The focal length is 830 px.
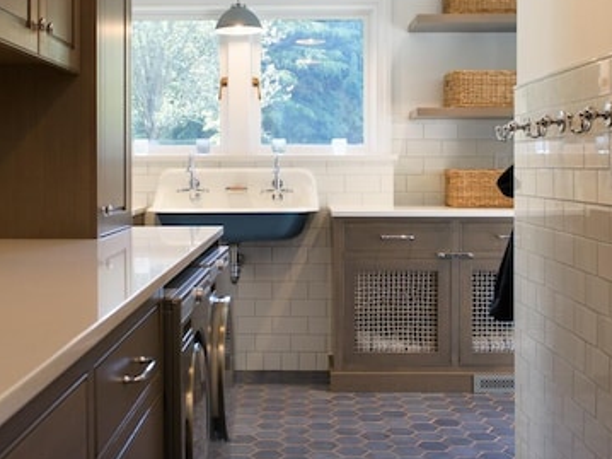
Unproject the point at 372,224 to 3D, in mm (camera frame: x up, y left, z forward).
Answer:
(25, -325, 4056)

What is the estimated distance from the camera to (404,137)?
4.59 m

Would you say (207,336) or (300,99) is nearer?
(207,336)

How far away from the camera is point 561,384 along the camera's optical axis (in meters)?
2.43

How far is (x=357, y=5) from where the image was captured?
180 inches

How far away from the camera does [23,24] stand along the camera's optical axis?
2.01 m

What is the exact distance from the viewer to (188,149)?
15.4 feet

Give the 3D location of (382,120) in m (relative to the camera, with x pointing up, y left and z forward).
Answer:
(0.60, -0.42, 4.57)

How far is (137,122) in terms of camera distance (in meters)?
4.71

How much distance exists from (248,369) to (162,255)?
2.47 m

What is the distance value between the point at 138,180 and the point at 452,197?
170 centimetres

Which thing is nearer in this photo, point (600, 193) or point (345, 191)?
point (600, 193)

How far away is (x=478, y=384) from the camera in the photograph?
4069mm

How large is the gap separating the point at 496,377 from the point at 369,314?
70 centimetres

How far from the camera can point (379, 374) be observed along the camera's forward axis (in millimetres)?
4126

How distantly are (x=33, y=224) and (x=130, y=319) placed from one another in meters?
1.17

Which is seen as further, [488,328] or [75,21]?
[488,328]

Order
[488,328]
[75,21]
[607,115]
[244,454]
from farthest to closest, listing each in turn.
[488,328]
[244,454]
[75,21]
[607,115]

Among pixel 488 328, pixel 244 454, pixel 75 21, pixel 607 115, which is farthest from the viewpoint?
pixel 488 328

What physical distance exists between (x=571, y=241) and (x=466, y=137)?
232cm

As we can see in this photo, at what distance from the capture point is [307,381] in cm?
446

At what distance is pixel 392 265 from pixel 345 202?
0.63 meters

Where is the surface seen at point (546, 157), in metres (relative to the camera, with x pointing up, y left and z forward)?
(0.22, -0.73, 2.51)
